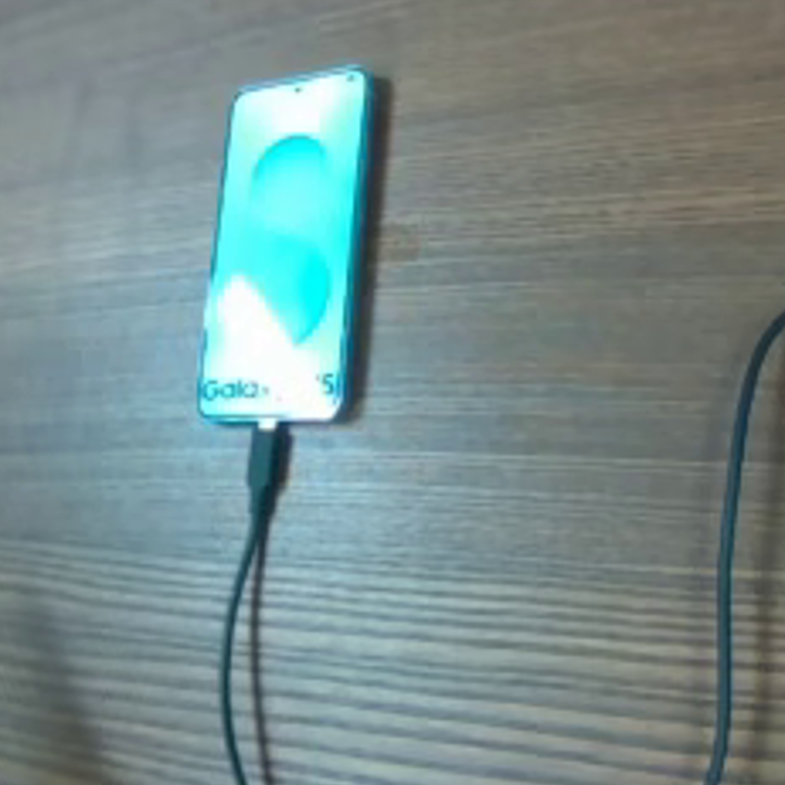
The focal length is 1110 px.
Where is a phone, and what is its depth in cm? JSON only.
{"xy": [304, 137], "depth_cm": 45.2}
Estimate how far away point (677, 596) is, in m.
0.36
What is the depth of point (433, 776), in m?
0.38
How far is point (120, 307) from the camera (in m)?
0.49
